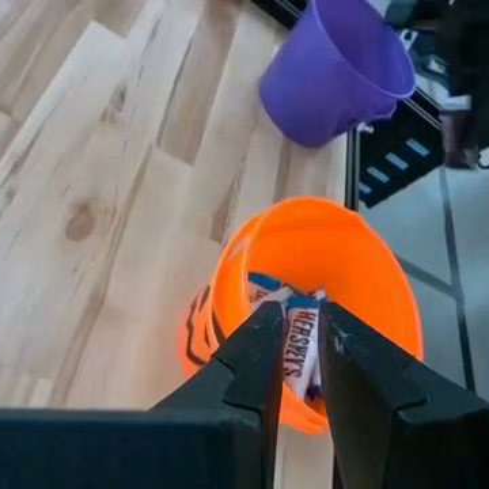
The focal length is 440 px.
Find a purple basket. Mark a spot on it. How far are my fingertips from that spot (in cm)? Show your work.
Where the fingertips would meet: at (304, 325), depth ≈ 11.0 cm
Purple basket: at (336, 74), depth ≈ 41.6 cm
Forward = object depth - fingertip depth = 41.6 - 11.0 = 30.6 cm
Right of the fingertips ≈ 5.9 cm
Down from the fingertips ≈ -18.4 cm
Straight-line distance = √(forward² + right² + down²) = √(30.6² + 5.9² + (-18.4)²) = 36.2 cm
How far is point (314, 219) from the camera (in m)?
0.32
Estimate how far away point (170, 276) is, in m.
0.35
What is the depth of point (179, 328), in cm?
33.2
